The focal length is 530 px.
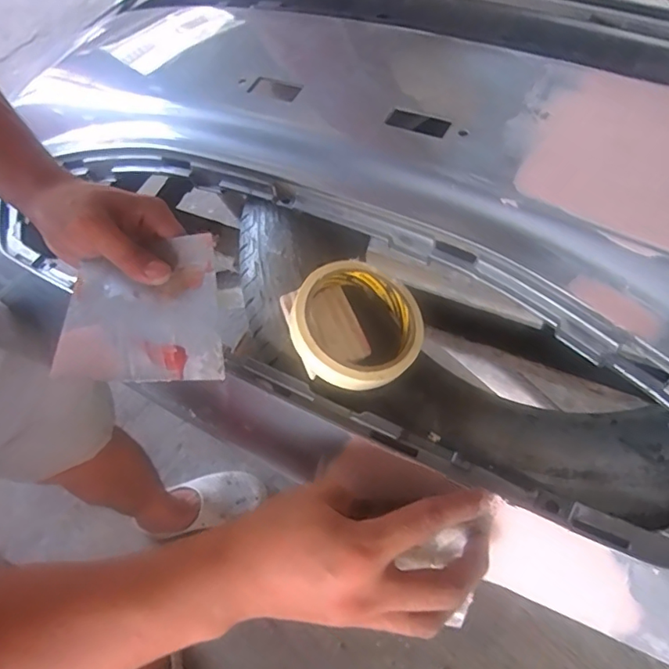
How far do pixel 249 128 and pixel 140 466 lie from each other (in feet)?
2.315

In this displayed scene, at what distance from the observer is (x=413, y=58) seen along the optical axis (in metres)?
0.443

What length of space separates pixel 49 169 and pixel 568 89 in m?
0.388

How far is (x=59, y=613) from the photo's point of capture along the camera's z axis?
279 mm

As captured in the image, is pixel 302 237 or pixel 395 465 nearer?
pixel 395 465

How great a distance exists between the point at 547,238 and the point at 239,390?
24.3cm

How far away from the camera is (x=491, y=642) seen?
3.513 feet

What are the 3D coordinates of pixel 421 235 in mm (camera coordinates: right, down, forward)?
(64, -72, 381)

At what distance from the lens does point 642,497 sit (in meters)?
0.334

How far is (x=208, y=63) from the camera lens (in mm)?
497

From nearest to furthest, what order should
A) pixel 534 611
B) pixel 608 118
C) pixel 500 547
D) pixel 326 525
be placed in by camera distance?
1. pixel 326 525
2. pixel 500 547
3. pixel 608 118
4. pixel 534 611

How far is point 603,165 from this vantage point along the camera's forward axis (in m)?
0.353

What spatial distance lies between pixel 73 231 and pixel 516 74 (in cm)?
35.0

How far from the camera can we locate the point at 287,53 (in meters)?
0.479

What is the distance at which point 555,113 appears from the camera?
1.250 ft

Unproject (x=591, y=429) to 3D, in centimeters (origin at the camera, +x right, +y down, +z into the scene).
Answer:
(18.8, 7.0, 37.7)

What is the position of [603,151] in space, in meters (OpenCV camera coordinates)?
(0.189, -0.129, 0.359)

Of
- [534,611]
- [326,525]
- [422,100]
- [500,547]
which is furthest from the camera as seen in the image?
[534,611]

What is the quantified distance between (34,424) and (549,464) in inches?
21.68

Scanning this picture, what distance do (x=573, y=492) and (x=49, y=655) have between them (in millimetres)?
310

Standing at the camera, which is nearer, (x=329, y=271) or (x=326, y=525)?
(x=326, y=525)

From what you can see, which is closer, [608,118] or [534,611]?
[608,118]

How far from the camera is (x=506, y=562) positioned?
0.332 meters
